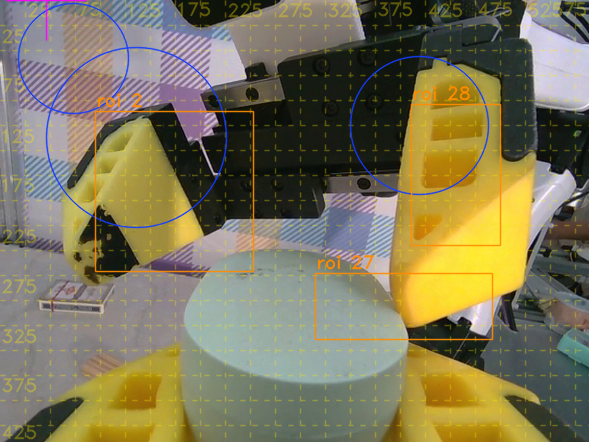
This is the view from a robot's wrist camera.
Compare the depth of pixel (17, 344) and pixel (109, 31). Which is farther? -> pixel (109, 31)
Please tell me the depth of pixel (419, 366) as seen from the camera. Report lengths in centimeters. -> 7.0
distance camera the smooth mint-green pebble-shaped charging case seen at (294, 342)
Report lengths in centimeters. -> 5.5
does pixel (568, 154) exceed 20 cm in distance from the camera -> Yes.
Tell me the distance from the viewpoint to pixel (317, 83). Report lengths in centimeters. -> 12.8
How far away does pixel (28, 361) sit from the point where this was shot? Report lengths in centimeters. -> 43.7
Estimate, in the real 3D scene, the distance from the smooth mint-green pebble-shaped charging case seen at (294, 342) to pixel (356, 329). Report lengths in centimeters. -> 1.2
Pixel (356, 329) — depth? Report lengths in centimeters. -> 6.2
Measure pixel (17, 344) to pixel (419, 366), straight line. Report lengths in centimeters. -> 55.5
